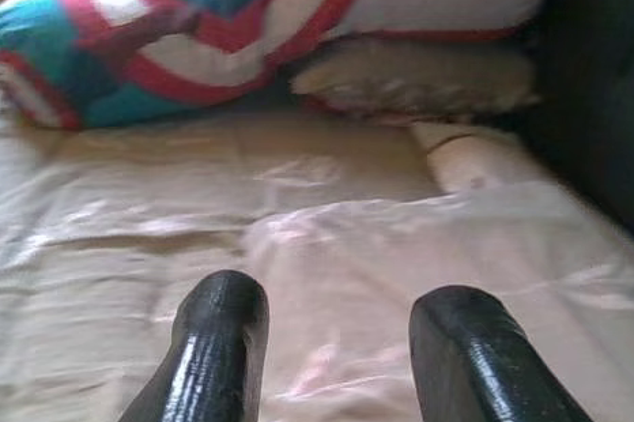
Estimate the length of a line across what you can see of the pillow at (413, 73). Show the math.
Physical size ≈ 11.3 cm
Opposite edges: (412, 116), (415, 42)
Size in pixels = √((415 − 412)² + (116 − 42)²) = 74 px
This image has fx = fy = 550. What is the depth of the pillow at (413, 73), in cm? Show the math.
Distance = focal length × physical size / size in pixels = 550 × 11.3 / 74 = 84.0 cm
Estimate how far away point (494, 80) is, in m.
0.888
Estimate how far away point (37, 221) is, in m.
0.668
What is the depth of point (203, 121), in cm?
87.2
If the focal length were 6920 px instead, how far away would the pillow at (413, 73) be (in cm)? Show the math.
Distance = focal length × physical size / size in pixels = 6920 × 11.3 / 74 = 1056.7 cm
